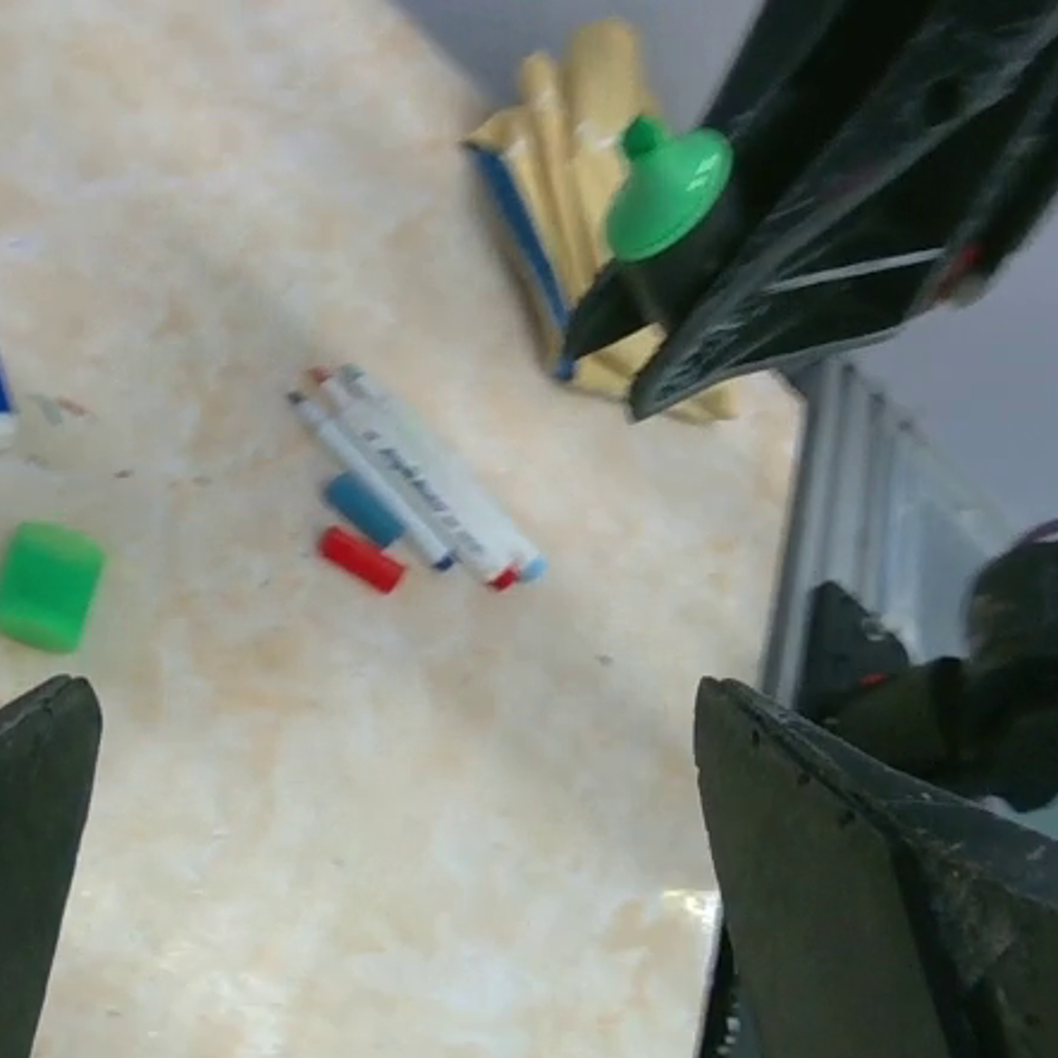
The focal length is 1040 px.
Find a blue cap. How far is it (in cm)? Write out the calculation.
Position in the image: (345, 490)
Edge pixels: (334, 481), (395, 541)
Size in pixels = √((395 − 334)² + (541 − 481)²) = 86 px
Actual size ≈ 3.1 cm
Depth = focal length × actual size / size in pixels = 1040 × 3.1 / 86 = 37.5 cm
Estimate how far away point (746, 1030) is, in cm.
38.2
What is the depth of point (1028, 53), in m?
0.186
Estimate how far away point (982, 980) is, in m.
0.074
